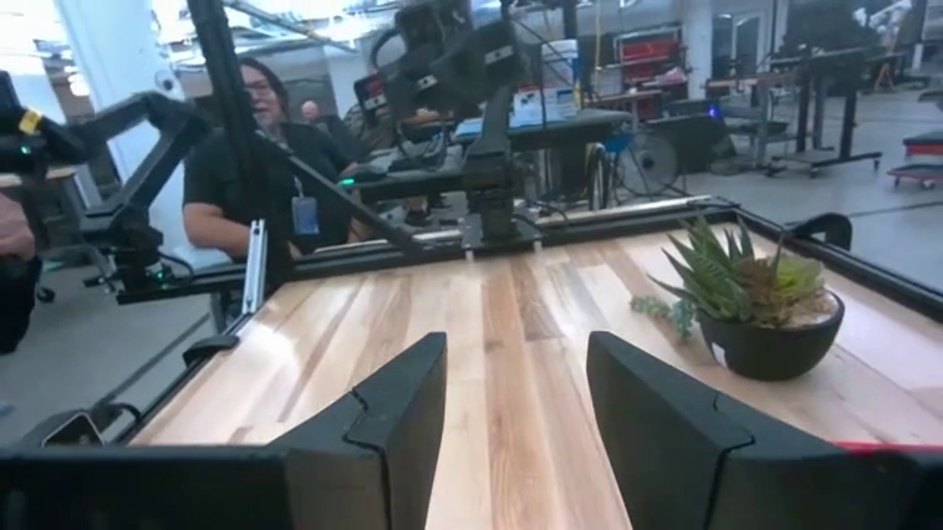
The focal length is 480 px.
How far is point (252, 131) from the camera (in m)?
0.710
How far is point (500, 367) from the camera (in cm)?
46.3
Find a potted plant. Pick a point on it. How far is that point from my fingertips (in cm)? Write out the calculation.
Where the fingertips would meet: pixel (519, 350), depth: about 10.9 cm
Potted plant: pixel (761, 304), depth: about 35.8 cm
Forward = object depth - fingertip depth = 35.8 - 10.9 = 24.9 cm
Right of the fingertips: about 20.6 cm
Down from the fingertips: about 0.8 cm
Total distance = sqrt(forward^2 + right^2 + down^2) = sqrt(24.9^2 + 20.6^2 + 0.8^2) = 32.3 cm
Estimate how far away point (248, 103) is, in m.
0.702
